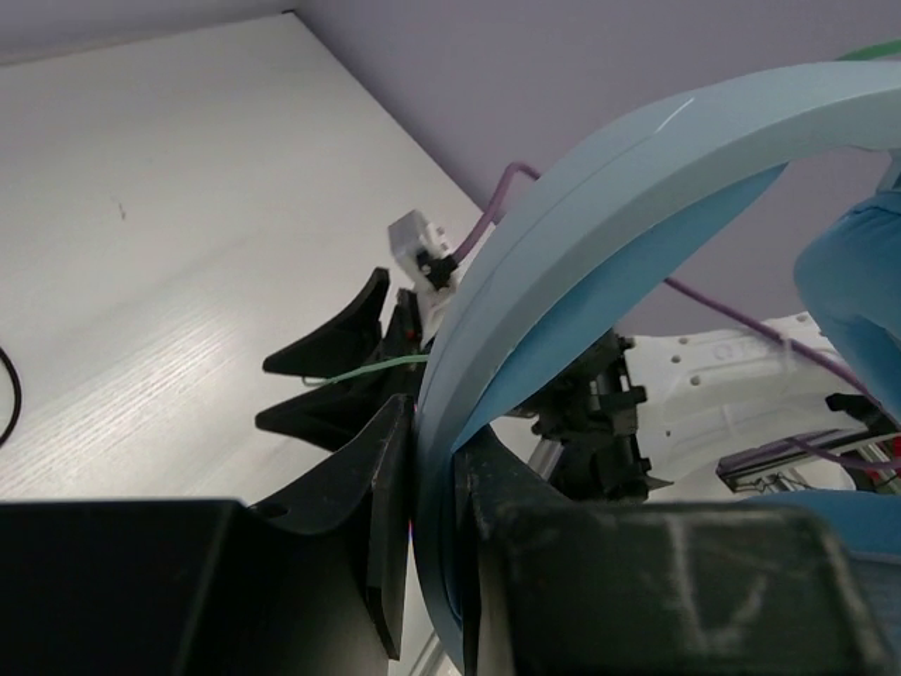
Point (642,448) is 0.172 m above the table.
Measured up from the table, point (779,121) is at 0.494 m.
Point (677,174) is 0.481 m above the table.
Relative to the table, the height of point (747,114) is 0.491 m.
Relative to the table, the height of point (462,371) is 0.439 m.
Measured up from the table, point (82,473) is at 0.000 m.
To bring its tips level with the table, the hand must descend 0.394 m.
